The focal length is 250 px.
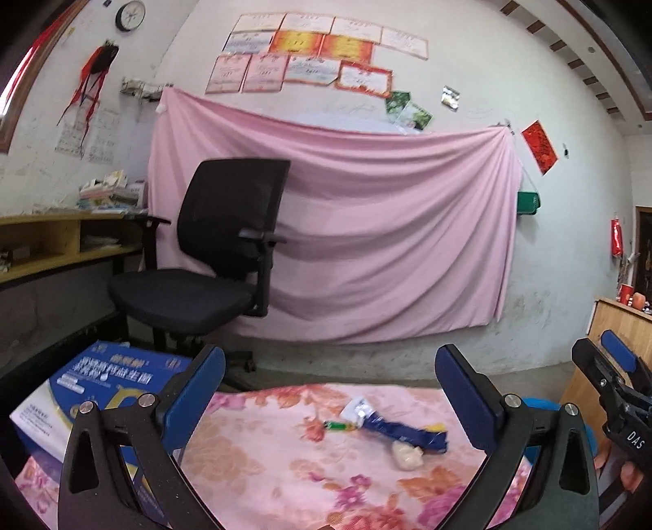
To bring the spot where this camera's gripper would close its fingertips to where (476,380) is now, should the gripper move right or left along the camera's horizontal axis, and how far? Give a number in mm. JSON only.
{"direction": "right", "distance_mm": 53}

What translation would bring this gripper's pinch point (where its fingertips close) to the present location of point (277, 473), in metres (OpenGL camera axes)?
(-0.048, -0.155, -0.049)

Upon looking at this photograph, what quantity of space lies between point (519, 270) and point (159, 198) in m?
1.935

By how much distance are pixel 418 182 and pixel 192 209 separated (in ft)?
3.237

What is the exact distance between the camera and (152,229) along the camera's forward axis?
2.605 ft

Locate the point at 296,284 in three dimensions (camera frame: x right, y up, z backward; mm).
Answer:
(-128, -42, -1045)

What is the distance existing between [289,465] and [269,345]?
39.94 inches

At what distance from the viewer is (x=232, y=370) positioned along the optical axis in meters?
1.096

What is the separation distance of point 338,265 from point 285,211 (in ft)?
1.036

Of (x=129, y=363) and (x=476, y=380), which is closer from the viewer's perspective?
(x=476, y=380)

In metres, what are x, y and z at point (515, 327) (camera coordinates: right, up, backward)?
(1.210, -0.345, -1.245)

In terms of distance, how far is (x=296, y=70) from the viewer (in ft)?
3.053

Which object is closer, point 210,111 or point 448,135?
point 210,111

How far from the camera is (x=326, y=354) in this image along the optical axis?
119.0 centimetres

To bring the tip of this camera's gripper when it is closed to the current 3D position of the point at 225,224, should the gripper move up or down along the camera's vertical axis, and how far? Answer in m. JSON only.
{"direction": "up", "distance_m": 0.222}

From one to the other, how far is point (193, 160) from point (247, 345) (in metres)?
0.917

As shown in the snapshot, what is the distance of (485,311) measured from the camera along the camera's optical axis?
1116mm

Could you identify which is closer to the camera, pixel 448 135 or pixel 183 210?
pixel 183 210

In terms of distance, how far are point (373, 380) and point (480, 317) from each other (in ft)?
2.147

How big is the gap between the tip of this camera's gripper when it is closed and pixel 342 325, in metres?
0.976

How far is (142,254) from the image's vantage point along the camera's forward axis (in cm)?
82.1

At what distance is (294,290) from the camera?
1044 mm

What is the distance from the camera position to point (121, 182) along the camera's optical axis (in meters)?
0.793

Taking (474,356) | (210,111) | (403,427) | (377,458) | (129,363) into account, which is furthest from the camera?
(474,356)

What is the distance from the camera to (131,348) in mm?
215

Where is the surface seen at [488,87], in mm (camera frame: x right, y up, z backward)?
(997, 1154, -971)

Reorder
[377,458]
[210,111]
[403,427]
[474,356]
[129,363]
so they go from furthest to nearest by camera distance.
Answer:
[474,356] → [210,111] → [403,427] → [377,458] → [129,363]
